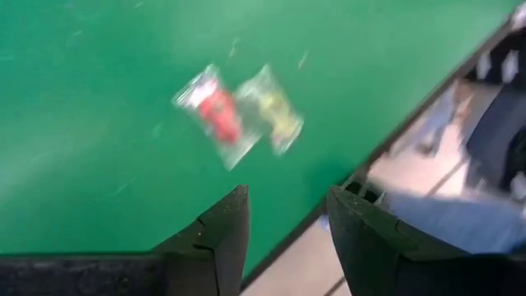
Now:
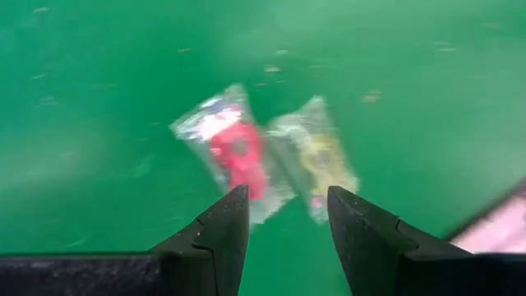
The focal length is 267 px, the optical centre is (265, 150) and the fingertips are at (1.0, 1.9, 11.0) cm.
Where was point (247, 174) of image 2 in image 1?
[227, 127]
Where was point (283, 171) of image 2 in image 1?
[249, 122]
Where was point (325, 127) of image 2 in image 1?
[272, 87]
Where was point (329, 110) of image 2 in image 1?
[273, 76]
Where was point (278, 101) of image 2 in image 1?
[235, 74]
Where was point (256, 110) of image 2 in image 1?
[226, 82]
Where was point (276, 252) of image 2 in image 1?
[253, 180]
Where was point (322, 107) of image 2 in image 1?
[268, 74]
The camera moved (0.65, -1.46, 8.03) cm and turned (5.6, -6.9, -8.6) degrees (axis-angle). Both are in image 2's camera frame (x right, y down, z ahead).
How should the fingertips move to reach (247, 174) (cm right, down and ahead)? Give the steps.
In image 1: (227, 127)
Lens distortion: small
Corrected for the turn = (227, 127) rotated by (-5.6, 6.9, 8.6) degrees = (261, 150)
Shift in y = 150 - 174 = -24 px
Pixels from centre = 150 - 150 = 0 px
Depth = (focal length * move down - pixels from centre * move ahead) / shift = (267 * (-1.46) - 0 * 8.03) / (-24) = (-389.82 - 0) / (-24) = -389.82 / (-24) = 16.2 cm
Right of the camera = (x - centre x) * depth / focal length = (247 - 265) * 16.2 / 267 = -1.1 cm
Down from the camera = (y - centre y) * depth / focal length = (174 - 150) * 16.2 / 267 = 1.5 cm
From the fingertips = (right, down, depth) - fingertips = (-1.1, 1.5, 16.2) - (1.0, 1.9, 11.0) = (-2.1, -0.4, 5.2) cm
Between the fingers? no
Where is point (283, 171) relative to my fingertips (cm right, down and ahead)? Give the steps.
In image 1: (249, 122)
Lens distortion: small
Corrected for the turn = (249, 122) rotated by (-5.6, 6.9, 8.6) degrees = (283, 148)
Shift in y = 148 - 171 = -23 px
Pixels from centre = 148 - 150 = -2 px
Depth = (focal length * move down - pixels from centre * move ahead) / shift = (267 * (-1.46) - (-2) * 8.03) / (-23) = (-389.82 - (-16.06)) / (-23) = -373.76 / (-23) = 16.3 cm
Right of the camera = (x - centre x) * depth / focal length = (283 - 265) * 16.3 / 267 = 1.1 cm
Down from the camera = (y - centre y) * depth / focal length = (171 - 150) * 16.3 / 267 = 1.3 cm
From the fingertips = (right, down, depth) - fingertips = (1.1, 1.3, 16.3) - (1.0, 1.9, 11.0) = (0.1, -0.6, 5.3) cm
Between the fingers? no
